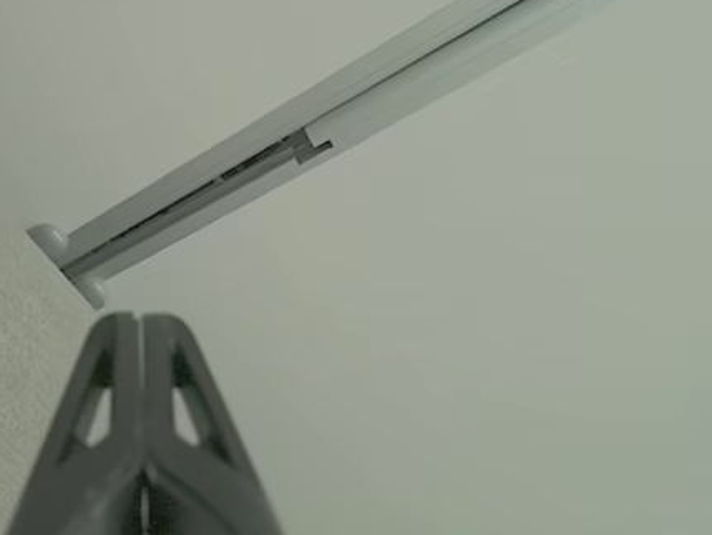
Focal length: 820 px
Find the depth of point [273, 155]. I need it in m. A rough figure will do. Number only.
0.68
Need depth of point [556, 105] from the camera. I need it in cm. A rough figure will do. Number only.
71
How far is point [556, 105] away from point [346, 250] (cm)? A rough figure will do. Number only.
21
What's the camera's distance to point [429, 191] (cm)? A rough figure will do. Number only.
74
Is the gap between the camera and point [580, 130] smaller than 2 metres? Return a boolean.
true
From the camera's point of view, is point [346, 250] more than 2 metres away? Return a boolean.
false
